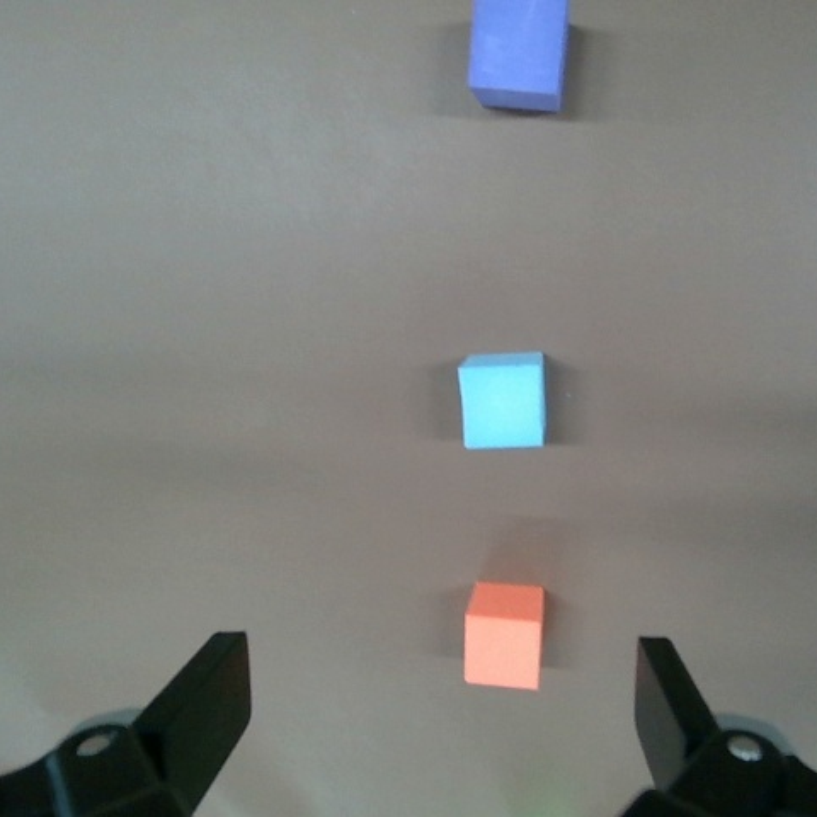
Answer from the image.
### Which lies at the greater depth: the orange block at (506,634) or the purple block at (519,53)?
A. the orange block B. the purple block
A

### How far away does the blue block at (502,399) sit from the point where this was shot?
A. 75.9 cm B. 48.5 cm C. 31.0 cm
B

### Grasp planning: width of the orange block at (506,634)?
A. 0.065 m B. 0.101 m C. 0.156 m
A

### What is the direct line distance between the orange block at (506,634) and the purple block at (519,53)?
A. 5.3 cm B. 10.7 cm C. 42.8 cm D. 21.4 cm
C

